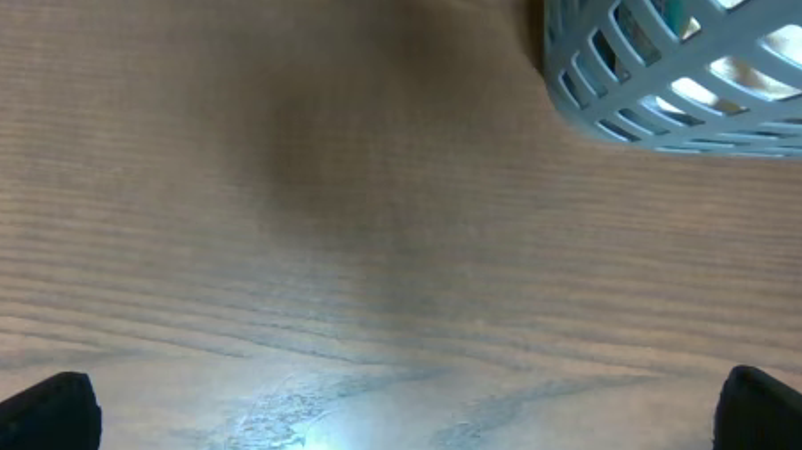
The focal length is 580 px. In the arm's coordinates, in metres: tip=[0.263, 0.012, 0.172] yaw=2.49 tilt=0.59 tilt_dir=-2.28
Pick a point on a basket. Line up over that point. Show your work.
Basket: pixel (740, 27)
Where the gripper would land: (352, 326)
Error right in the image ≈ 0.088 m
Error up in the image ≈ 0.080 m
Image right, in the arm's axes = (cos(yaw), sin(yaw)) = (cos(2.49), sin(2.49)) = (-0.795, 0.606)
Image up, in the arm's axes = (-sin(yaw), cos(yaw)) = (-0.606, -0.795)
Move = error right * image right + error up * image up = 0.088 * (-0.795, 0.606) + 0.080 * (-0.606, -0.795) = (-0.118, -0.010) m
Target = tip + move = (0.263, 0.012) + (-0.118, -0.010) = (0.145, 0.002) m
Length of the move = sqrt((-0.118)^2 + (-0.010)^2) = 0.118 m
Lined up to begin with (within 0.02 m)? 0.118 >= 0.02, so no
